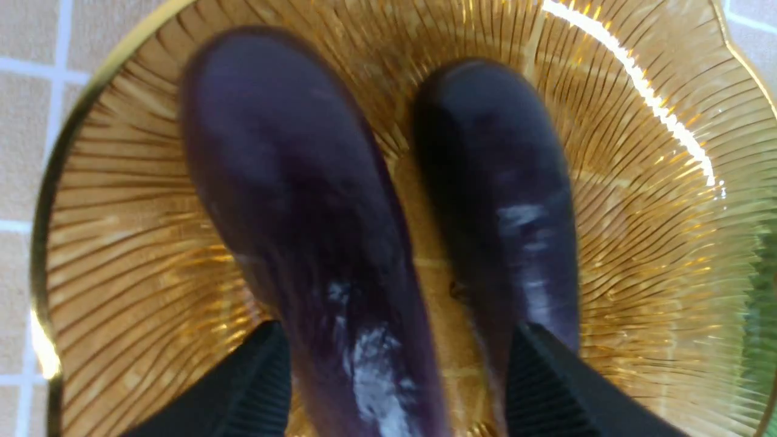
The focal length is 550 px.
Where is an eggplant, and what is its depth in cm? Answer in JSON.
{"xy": [492, 162], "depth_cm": 15.3}
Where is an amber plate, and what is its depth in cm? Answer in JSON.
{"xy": [697, 359], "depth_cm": 22.7}
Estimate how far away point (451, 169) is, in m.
0.157
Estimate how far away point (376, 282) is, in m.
0.137
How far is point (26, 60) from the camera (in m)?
0.139
